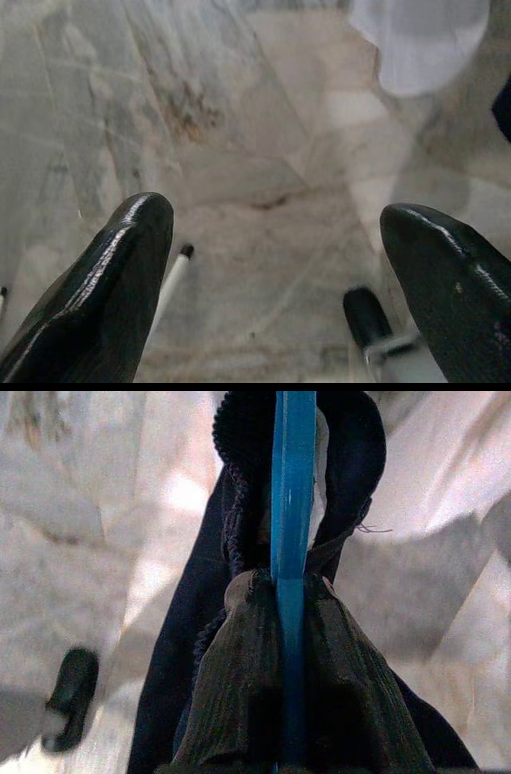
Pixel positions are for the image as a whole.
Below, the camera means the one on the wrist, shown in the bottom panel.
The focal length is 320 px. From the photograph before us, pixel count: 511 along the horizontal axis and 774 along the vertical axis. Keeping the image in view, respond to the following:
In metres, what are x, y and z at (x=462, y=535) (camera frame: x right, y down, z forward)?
(0.502, -0.106, 0.782)

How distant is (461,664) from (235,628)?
32.50 inches

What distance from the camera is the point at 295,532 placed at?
79 mm

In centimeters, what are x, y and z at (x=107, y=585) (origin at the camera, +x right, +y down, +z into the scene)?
(-31.1, 1.5, 69.0)

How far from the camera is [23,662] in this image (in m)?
0.64

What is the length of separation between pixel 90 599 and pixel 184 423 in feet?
1.55

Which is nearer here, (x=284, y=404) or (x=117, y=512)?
(x=284, y=404)

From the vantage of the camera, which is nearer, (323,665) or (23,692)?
(323,665)

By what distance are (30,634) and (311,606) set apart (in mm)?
750

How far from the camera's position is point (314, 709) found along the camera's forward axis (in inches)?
2.58

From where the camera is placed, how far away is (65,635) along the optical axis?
66.0 cm

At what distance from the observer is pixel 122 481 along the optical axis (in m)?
0.75

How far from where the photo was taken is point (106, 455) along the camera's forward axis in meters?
0.76

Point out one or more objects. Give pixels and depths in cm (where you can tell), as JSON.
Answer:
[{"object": "blue hanger", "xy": [292, 566]}, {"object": "dark garment", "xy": [239, 655], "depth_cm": 6.4}]

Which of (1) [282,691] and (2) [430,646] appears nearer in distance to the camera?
(1) [282,691]

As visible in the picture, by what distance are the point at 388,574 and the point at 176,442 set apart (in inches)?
23.28

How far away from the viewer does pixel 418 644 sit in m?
0.72

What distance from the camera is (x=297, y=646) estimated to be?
0.243 feet
